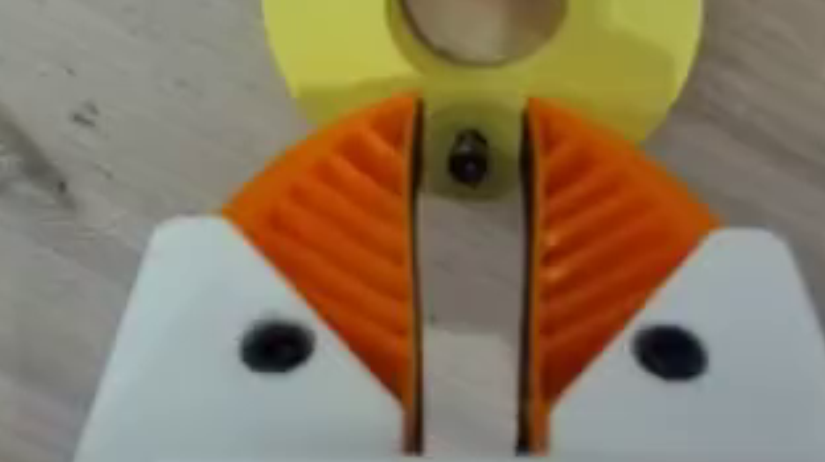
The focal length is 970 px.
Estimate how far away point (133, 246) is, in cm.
24.8
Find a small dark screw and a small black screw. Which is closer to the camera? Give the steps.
Small dark screw: at (471, 151), depth ≈ 20.3 cm
Small black screw: at (278, 344), depth ≈ 14.6 cm
Compare the depths: 14.6 < 20.3
Closer to the camera: small black screw
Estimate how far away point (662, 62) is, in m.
0.20
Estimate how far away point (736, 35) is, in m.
0.21
